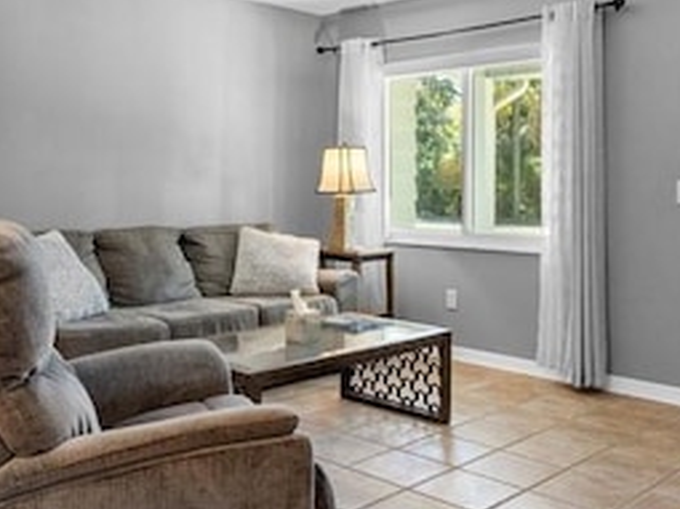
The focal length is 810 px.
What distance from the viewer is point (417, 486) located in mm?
3209

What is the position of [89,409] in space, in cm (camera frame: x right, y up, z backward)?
(-65, -39, -211)

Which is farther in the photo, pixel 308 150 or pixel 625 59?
pixel 308 150

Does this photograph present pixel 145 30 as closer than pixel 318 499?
No

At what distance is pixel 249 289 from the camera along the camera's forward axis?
4.98m

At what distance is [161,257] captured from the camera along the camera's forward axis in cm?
474

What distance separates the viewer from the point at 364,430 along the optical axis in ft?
12.8

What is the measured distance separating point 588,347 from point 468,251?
1.09 metres

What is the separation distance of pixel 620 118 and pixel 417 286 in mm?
1829

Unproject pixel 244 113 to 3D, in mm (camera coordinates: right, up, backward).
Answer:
(-682, 1006, -5593)

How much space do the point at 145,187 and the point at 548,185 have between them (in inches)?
97.4

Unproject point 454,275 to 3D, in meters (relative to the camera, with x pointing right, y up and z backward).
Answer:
(0.76, -0.13, -5.45)

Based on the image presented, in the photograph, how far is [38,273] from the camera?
5.99 feet

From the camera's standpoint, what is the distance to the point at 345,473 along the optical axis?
10.9 ft

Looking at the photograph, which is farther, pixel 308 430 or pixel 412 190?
pixel 412 190

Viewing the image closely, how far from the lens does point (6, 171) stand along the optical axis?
14.4 feet

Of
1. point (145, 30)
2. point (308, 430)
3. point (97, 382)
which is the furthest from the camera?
point (145, 30)

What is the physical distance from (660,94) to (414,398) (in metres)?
2.11

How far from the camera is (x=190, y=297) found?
4792 mm

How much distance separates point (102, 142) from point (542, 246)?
108 inches

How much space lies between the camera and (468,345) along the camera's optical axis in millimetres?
5385

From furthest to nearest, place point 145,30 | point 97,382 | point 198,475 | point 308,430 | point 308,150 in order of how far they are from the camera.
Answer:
point 308,150, point 145,30, point 308,430, point 97,382, point 198,475

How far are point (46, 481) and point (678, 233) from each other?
12.0 feet
